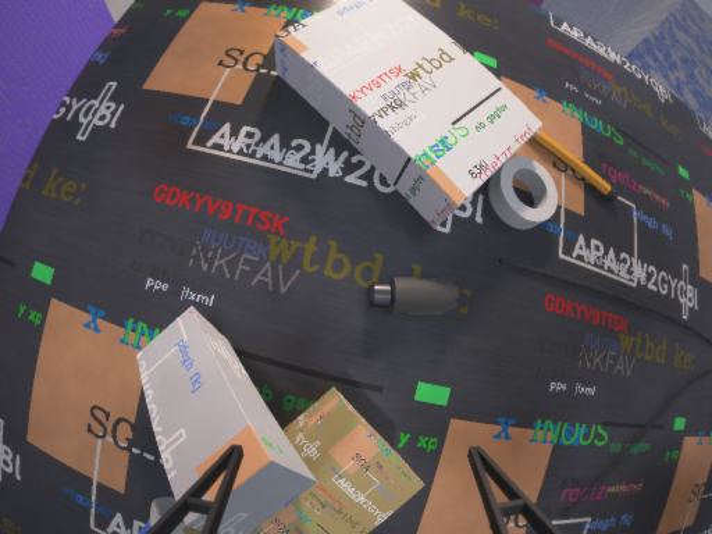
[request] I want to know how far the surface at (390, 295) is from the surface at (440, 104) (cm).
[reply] ~13 cm
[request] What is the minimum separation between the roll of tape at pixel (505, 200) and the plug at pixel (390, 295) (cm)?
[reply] ~7 cm
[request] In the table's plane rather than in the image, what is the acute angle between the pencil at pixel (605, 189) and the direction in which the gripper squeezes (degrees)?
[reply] ~29°
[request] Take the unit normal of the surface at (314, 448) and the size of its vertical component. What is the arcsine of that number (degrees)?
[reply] ~90°
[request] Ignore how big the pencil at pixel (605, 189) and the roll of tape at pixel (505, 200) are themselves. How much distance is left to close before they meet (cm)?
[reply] ~3 cm
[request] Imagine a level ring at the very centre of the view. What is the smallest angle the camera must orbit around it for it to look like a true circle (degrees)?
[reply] ~14°
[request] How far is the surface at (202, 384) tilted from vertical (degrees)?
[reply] ~46°
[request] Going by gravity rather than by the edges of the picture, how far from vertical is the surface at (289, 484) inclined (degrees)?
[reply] ~44°
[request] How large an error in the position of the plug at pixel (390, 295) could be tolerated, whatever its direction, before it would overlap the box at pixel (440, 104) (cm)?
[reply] ~4 cm
